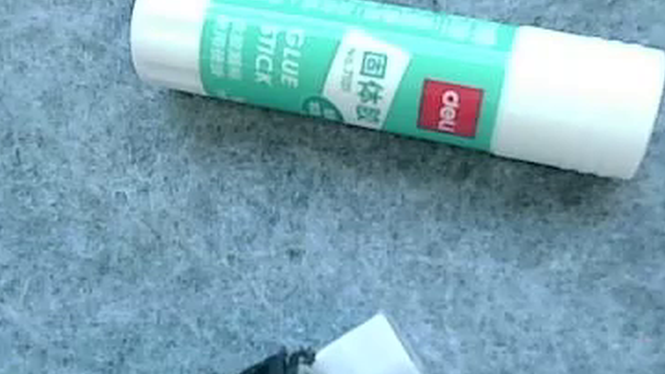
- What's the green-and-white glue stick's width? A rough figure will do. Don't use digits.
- two centimetres
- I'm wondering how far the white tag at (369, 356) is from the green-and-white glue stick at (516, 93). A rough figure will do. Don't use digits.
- five centimetres
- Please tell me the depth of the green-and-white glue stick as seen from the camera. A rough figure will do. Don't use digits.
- thirteen centimetres
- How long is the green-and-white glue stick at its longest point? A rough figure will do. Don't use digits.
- eight centimetres
